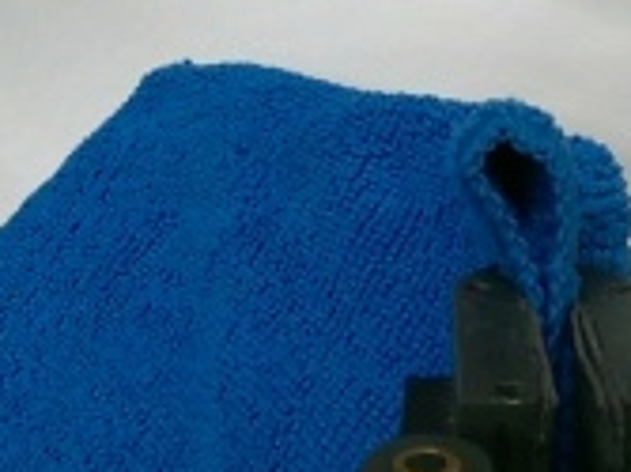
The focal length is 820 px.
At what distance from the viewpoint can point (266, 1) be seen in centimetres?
22.6

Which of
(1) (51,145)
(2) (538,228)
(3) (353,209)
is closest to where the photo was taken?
(2) (538,228)

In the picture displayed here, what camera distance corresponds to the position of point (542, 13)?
18.5 cm

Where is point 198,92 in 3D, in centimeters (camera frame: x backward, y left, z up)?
(-19.9, 2.6, 3.3)

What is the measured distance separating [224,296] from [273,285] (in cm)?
1.1

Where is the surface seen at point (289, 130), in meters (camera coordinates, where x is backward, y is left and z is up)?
(-0.179, 0.005, 0.022)

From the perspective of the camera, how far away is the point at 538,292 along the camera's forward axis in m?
0.10

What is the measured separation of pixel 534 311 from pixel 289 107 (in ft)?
0.33

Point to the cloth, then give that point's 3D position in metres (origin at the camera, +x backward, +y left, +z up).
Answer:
(141,394), at (-0.158, 0.031, -0.029)

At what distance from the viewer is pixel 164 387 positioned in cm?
15.6

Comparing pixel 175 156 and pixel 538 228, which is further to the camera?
pixel 175 156

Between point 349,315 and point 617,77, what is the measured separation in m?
0.08

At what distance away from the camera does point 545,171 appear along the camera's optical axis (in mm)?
106

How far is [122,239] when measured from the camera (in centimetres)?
18.4

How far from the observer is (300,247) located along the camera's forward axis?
16.1cm

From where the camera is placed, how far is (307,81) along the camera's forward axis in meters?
0.19
